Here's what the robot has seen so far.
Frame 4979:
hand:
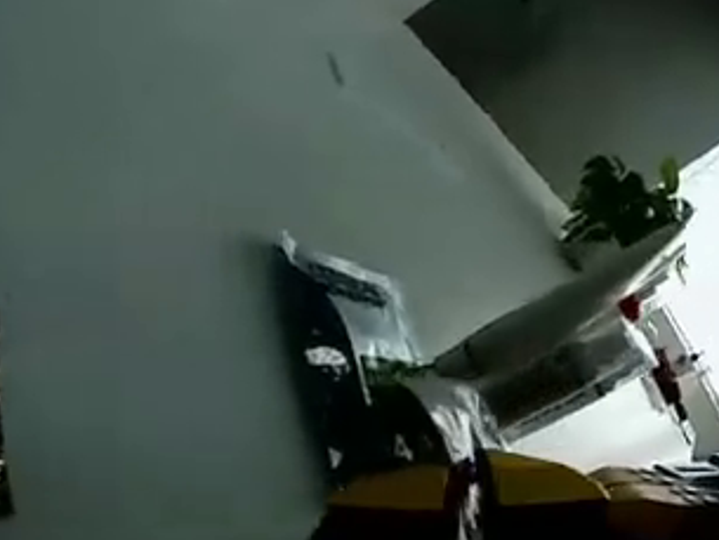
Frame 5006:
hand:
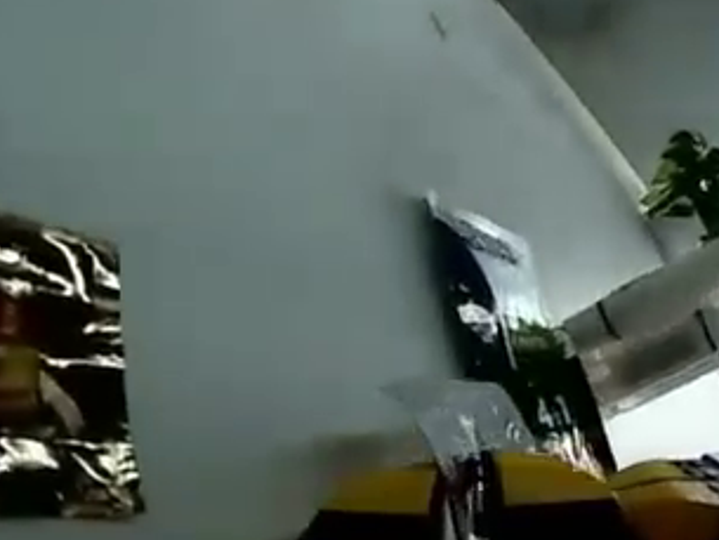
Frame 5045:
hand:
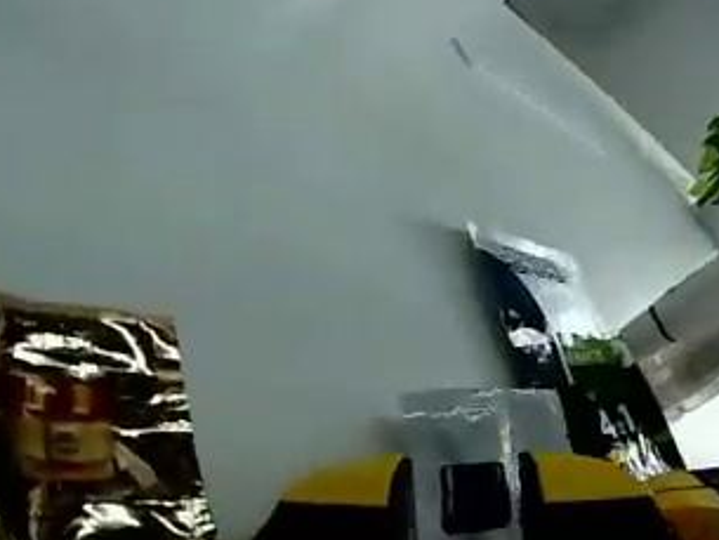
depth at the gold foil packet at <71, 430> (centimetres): 9.3
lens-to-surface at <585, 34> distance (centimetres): 278.8
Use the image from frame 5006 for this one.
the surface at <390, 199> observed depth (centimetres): 21.8
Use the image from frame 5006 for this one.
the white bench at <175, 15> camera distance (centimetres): 16.5
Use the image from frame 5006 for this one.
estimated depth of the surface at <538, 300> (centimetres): 27.5
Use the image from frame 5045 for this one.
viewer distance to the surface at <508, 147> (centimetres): 36.3
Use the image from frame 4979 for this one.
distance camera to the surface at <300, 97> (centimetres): 38.0
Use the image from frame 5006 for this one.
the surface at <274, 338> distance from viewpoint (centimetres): 13.7
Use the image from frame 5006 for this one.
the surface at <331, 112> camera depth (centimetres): 21.6
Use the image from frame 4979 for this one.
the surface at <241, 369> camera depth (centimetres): 19.5
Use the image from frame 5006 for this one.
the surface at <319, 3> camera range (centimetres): 26.5
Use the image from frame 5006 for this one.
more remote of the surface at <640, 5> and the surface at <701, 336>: surface at <640, 5>
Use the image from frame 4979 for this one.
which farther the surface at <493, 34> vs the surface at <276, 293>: surface at <493, 34>
